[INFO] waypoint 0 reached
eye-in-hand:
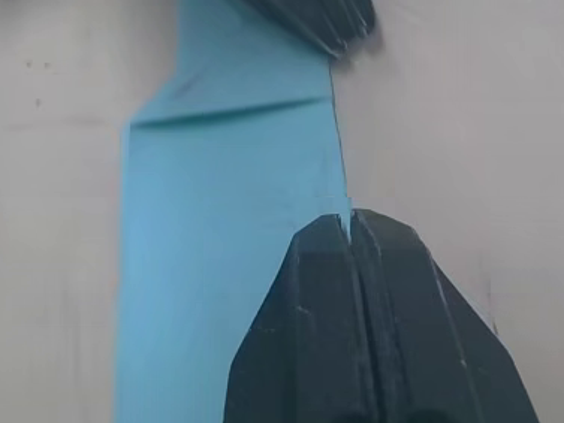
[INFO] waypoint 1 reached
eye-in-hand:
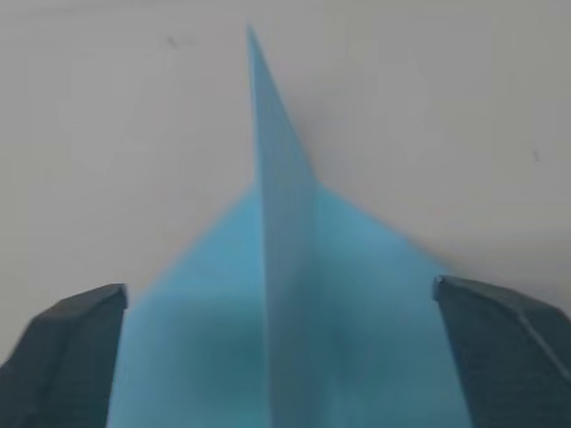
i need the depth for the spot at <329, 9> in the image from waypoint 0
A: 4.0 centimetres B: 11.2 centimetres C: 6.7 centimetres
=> B
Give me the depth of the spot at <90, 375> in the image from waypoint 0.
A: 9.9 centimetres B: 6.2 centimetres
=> A
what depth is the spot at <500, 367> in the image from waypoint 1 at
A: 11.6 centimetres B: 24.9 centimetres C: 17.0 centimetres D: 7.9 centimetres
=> D
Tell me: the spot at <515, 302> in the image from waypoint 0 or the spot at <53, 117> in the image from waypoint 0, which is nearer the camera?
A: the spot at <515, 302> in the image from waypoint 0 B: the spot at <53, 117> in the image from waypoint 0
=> A
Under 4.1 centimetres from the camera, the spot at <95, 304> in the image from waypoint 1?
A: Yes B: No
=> B
